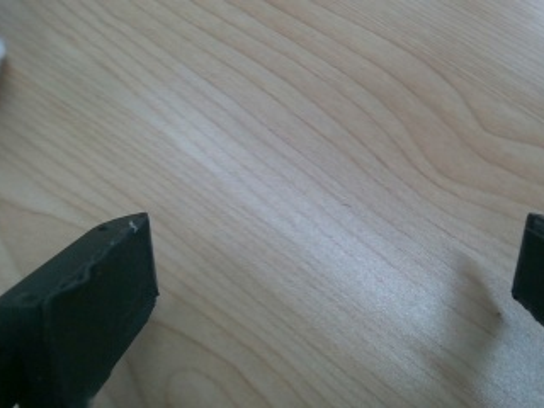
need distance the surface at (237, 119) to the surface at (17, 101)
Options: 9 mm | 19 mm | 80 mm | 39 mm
80 mm
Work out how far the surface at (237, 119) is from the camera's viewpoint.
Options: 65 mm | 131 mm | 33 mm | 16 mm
131 mm
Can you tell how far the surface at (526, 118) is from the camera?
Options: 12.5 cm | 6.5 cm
12.5 cm
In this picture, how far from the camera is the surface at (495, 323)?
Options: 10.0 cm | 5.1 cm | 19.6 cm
10.0 cm
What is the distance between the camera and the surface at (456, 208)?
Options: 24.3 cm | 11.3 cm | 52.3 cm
11.3 cm
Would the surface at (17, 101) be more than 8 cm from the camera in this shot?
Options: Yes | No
Yes
